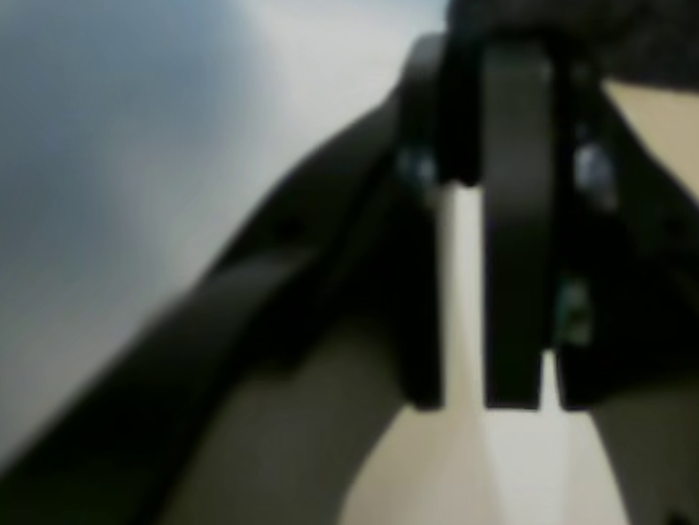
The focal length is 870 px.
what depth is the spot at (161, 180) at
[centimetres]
19.8 centimetres or so.
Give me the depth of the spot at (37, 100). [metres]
0.206 metres, roughly.
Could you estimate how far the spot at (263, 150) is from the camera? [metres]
I'd say 0.187 metres.
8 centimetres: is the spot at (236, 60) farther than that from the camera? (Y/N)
Y.
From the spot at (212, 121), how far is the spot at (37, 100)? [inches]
Best guess: 1.7 inches.
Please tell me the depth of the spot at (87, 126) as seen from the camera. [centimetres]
The depth is 20.2 centimetres.
